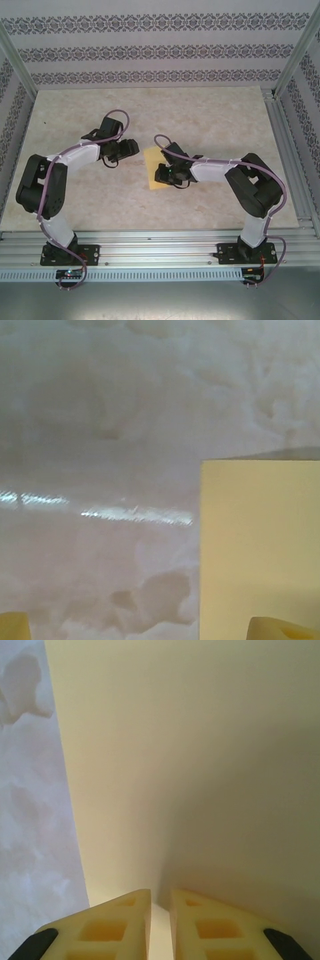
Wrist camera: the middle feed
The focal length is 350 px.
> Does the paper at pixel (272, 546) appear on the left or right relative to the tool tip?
Right
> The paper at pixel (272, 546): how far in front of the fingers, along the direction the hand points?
Approx. 8.9 centimeters
